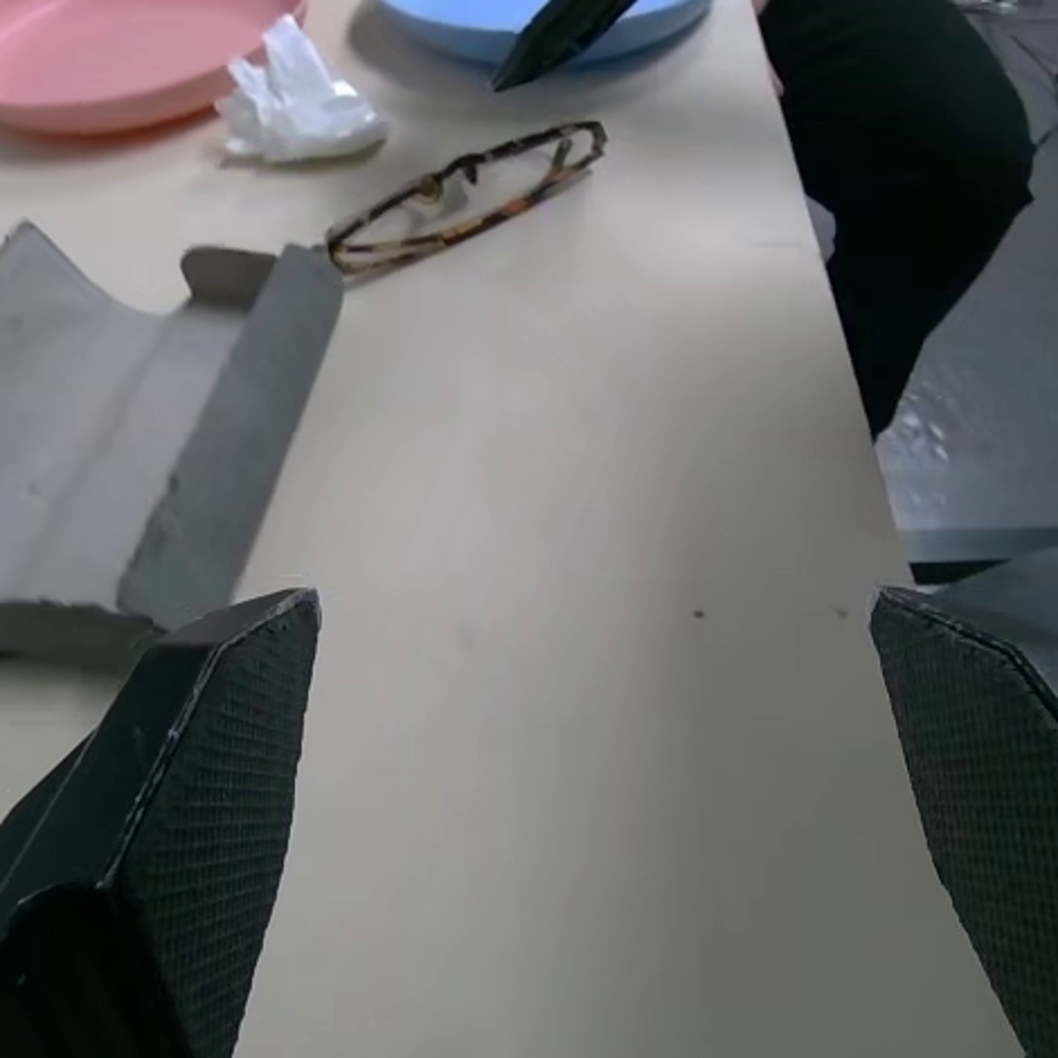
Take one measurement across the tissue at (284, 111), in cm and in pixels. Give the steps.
True size ~ 5.8 cm
Opposite edges: (238, 59), (325, 157)
Size in pixels = sqrt((325 - 238)**2 + (157 - 59)**2) = 131 px
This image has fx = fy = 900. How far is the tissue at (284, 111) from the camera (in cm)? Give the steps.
Distance from the camera = focal length * true size / size in pixels = 900 * 5.8 / 131 = 39.8 cm
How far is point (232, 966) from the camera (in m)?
0.07
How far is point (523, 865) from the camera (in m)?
0.19
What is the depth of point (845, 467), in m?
0.26
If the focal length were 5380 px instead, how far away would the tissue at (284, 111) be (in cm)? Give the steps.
Distance from the camera = focal length * true size / size in pixels = 5380 * 5.8 / 131 = 238.2 cm
